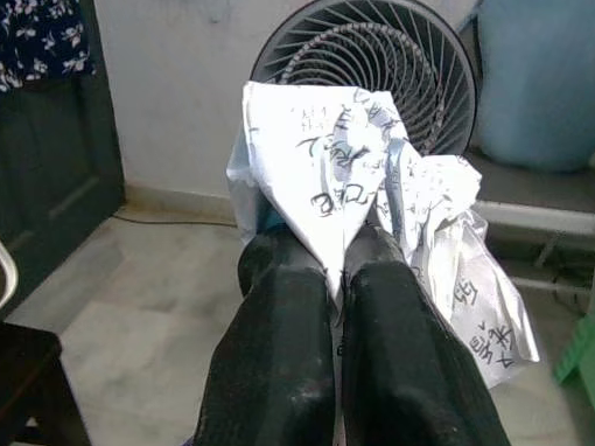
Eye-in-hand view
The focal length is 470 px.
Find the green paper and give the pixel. no green paper in this image
which is deeper the spot at pixel (x=432, y=132) or the spot at pixel (x=590, y=412) the spot at pixel (x=590, y=412)
please estimate depth for the crumpled white paper at (x=357, y=171) 9.2 cm
What is the Euclidean distance between the spot at pixel (x=561, y=20) and the spot at pixel (x=443, y=92)? 66.6 cm
